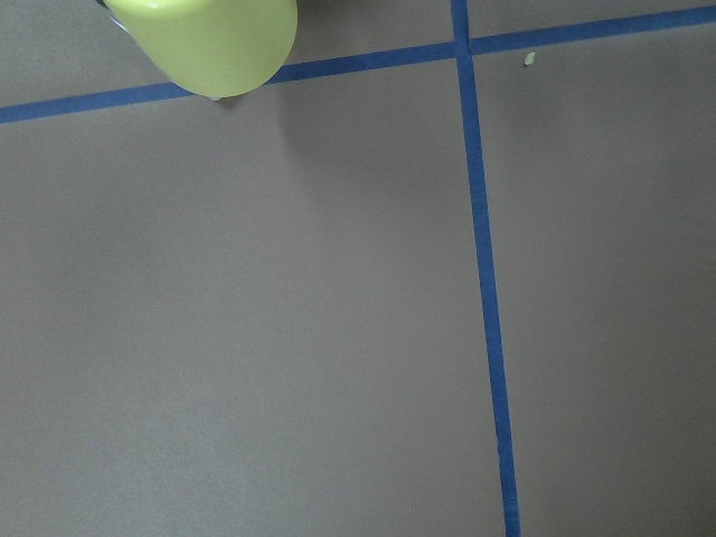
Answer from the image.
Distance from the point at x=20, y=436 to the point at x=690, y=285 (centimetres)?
46.1 cm
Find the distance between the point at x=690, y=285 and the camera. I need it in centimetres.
33.0 cm
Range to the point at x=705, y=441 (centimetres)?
34.1 cm
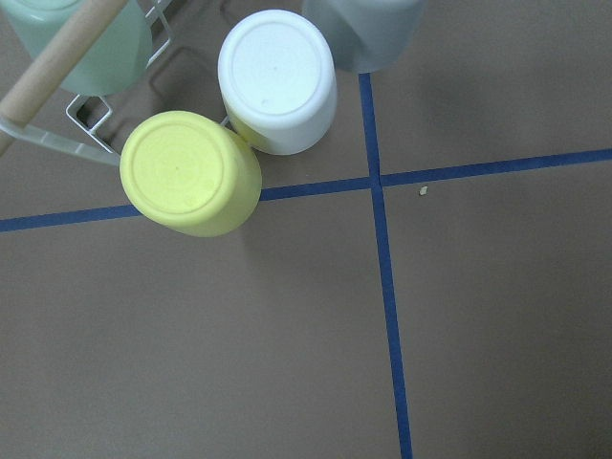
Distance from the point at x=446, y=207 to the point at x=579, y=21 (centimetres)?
19.6 cm
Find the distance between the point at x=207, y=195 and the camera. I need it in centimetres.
21.8 cm
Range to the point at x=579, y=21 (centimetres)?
37.8 cm
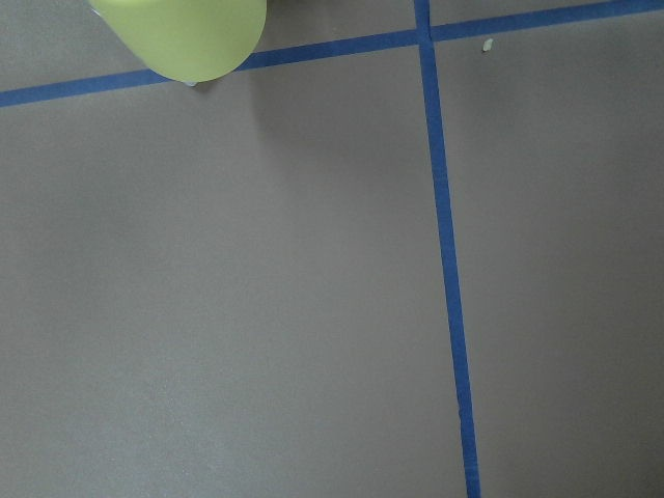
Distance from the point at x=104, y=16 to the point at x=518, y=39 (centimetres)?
24.8 cm
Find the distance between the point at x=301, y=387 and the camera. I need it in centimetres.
34.6 cm
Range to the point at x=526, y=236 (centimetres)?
32.7 cm
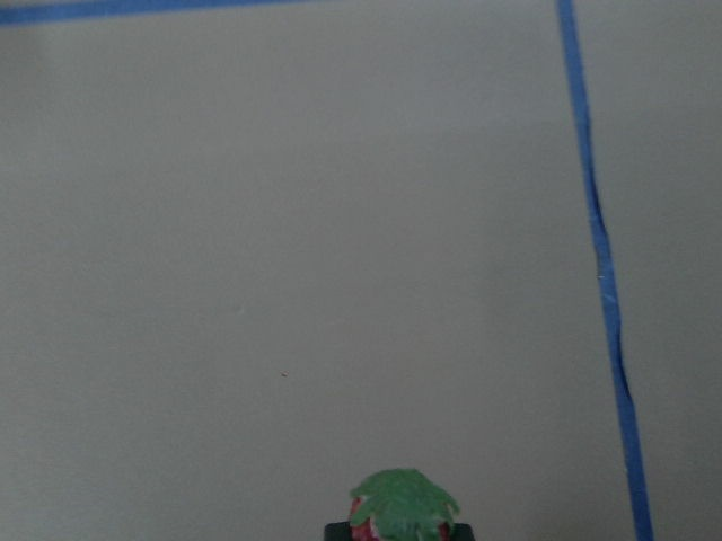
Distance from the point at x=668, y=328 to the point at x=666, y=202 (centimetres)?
7.0 cm
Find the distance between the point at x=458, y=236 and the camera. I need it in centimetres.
27.7 cm
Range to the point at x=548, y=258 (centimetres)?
28.1 cm
